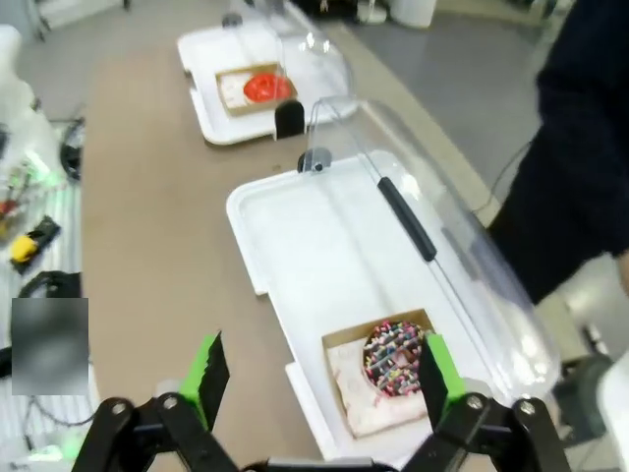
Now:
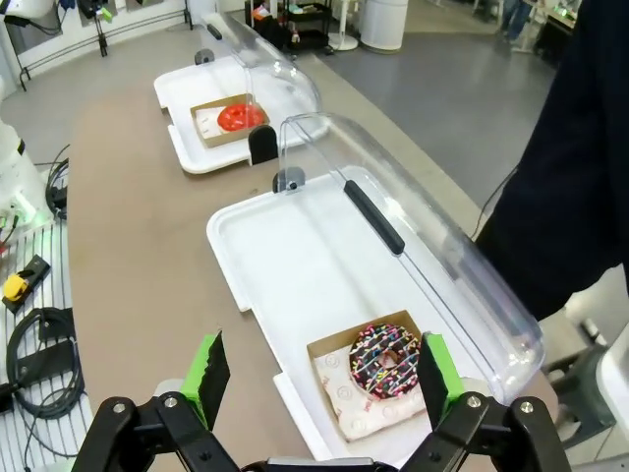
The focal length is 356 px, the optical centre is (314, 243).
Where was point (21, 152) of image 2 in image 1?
[35, 110]
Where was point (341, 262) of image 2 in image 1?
[362, 251]
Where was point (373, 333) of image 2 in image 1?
[390, 330]
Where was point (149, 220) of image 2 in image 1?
[166, 190]
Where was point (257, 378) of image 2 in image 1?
[268, 365]
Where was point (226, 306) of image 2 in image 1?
[242, 288]
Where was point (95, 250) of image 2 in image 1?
[108, 218]
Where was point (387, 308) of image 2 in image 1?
[404, 304]
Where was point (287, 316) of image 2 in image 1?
[303, 303]
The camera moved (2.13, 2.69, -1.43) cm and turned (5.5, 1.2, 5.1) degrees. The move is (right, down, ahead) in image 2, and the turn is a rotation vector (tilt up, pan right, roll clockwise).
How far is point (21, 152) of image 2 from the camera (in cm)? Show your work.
Same point in image 1: (35, 110)
Lens distortion: too large to triangulate
Depth ≈ 63.8 cm
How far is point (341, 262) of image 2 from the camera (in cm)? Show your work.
Same point in image 1: (362, 251)
Lens distortion: small
Without the rotation = (362, 251) rotated by (-5.5, -1.2, -5.1) degrees = (357, 281)
Disparity in y = 281 − 262 = 19 px
Pixels from centre = 281 − 243 = 38 px
Depth = (focal length × move down − pixels from centre × move ahead) ÷ disparity = (356 × 2.69 − 38 × (-1.43)) ÷ 19 = (957.64 − (-54.34)) ÷ 19 = 1011.98 ÷ 19 = 53.3 cm
